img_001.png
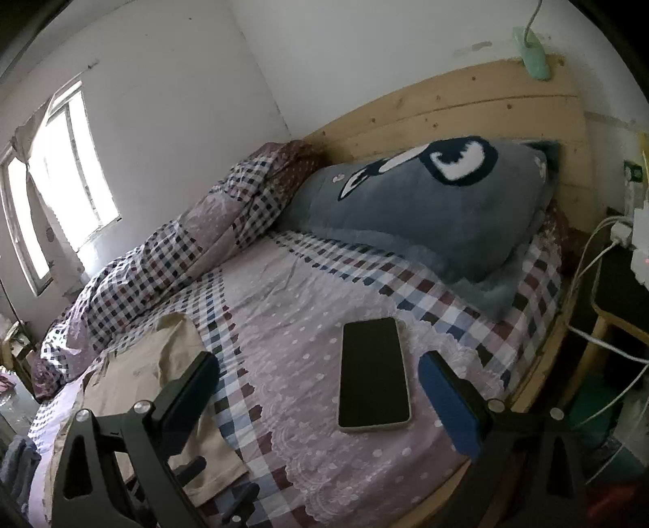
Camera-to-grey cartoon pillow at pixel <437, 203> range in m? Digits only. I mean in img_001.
0.322

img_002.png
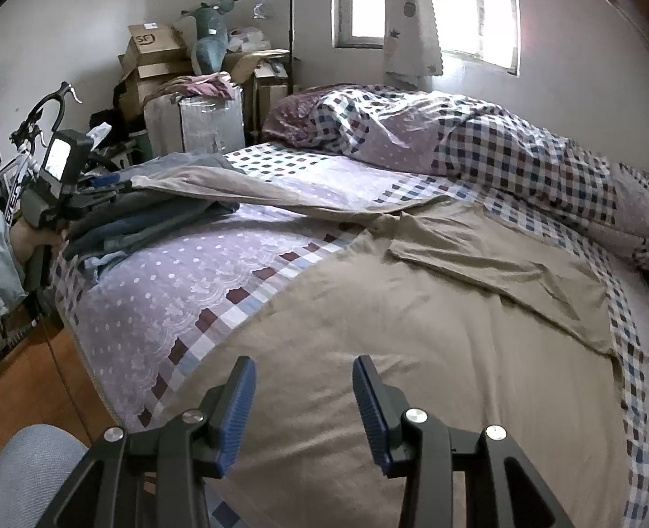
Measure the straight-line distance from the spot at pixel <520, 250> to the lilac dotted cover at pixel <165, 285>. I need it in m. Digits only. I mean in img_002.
0.611

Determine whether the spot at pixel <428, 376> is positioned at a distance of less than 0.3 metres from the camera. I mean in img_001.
Yep

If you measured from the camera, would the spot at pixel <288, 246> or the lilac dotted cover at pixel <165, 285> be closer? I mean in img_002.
lilac dotted cover at pixel <165, 285>

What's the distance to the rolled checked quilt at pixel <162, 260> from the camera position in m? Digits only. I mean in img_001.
0.845

